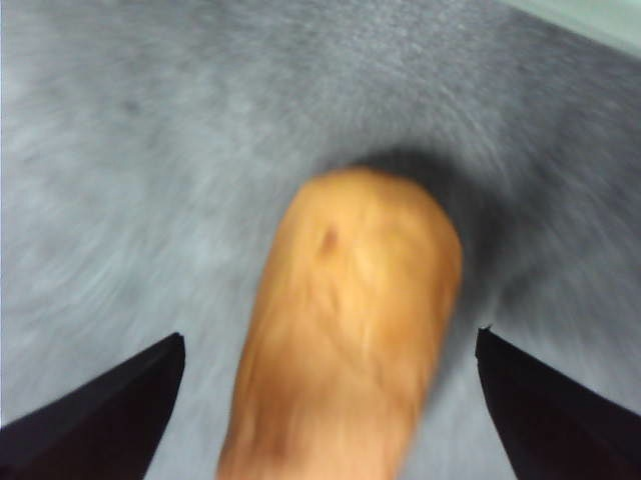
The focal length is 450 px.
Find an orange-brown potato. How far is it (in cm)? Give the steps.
Location: (359, 287)
Endpoints: (253, 313), (436, 363)
Apparent size = sqrt((436 - 253)^2 + (363 - 313)^2) = 190 px
Actual size: about 4.3 cm
Depth = focal length * actual size / apparent size = 450 * 4.3 / 190 = 10.2 cm
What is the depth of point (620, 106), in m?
0.12
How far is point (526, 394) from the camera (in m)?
0.10
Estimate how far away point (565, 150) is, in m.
0.12
